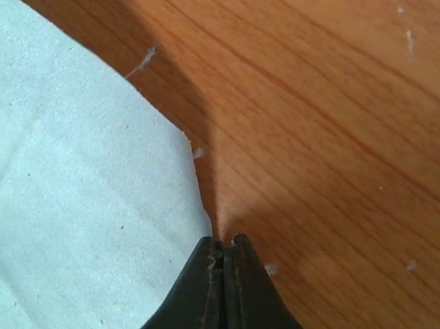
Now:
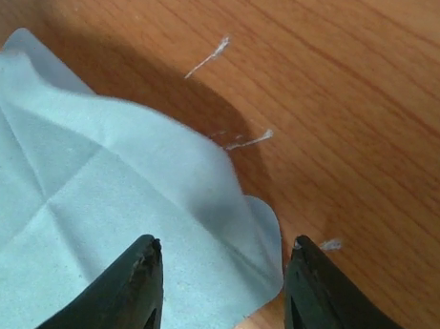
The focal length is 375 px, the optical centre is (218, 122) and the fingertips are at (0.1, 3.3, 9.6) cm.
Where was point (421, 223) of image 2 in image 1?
[357, 247]
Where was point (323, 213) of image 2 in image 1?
[257, 237]
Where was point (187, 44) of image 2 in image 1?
[112, 54]
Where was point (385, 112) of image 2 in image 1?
[319, 128]
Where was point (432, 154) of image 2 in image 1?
[367, 174]
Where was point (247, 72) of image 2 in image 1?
[176, 86]
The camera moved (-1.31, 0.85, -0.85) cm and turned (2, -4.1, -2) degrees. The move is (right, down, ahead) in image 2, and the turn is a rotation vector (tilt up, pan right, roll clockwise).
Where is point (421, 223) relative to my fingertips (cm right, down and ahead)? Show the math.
Match in image 1: (357, 247)
Lens distortion: small
Corrected for the turn = (357, 247) rotated by (-2, 4.1, 2) degrees = (386, 271)
Disparity in y = 271 - 223 = 48 px
Pixels from centre = 271 - 122 = 149 px
Depth = (focal length * move down - pixels from centre * move ahead) / disparity = (375 * 0.85 - 149 * (-0.85)) / 48 = (318.75 - (-126.65)) / 48 = 445.4 / 48 = 9.3 cm
Right of the camera = (x - centre x) * depth / focal length = (421 - 218) * 9.3 / 375 = 5.0 cm
Down from the camera = (y - centre y) * depth / focal length = (223 - 122) * 9.3 / 375 = 2.5 cm
Offset = (right, down, depth) - fingertips = (5.0, 2.5, 9.3) - (0.1, 3.3, 9.6) = (4.9, -0.8, -0.3) cm
Between the fingers? maybe
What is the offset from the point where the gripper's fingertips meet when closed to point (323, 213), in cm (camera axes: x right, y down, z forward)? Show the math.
Match in image 1: (257, 237)
Lens distortion: small
Corrected for the turn = (257, 237) rotated by (-2, 4.1, 2) degrees = (281, 254)
Disparity in x = 281 - 323 = -42 px
Pixels from centre = 281 - 218 = 63 px
Depth = (focal length * move right - pixels from centre * move ahead) / disparity = (375 * (-1.31) - 63 * (-0.85)) / (-42) = (-491.25 - (-53.55)) / (-42) = -437.7 / (-42) = 10.4 cm
Right of the camera = (x - centre x) * depth / focal length = (323 - 218) * 10.4 / 375 = 2.9 cm
Down from the camera = (y - centre y) * depth / focal length = (213 - 122) * 10.4 / 375 = 2.5 cm
Offset = (right, down, depth) - fingertips = (2.9, 2.5, 10.4) - (0.1, 3.3, 9.6) = (2.8, -0.8, 0.8) cm
Between the fingers? maybe
